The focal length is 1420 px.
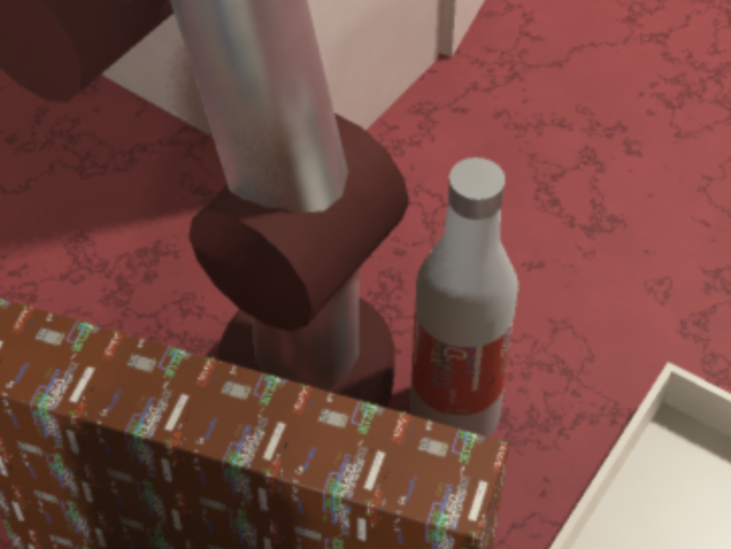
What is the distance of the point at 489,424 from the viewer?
0.923 metres

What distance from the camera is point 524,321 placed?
99.2 cm

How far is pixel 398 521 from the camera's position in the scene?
27.23 inches

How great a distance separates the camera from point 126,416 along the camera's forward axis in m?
0.719

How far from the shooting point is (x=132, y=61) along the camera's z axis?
3.597ft

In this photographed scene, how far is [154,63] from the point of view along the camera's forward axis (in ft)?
3.538

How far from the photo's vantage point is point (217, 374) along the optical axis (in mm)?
735

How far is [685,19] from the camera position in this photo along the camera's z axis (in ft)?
3.882

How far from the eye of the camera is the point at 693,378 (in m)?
0.917
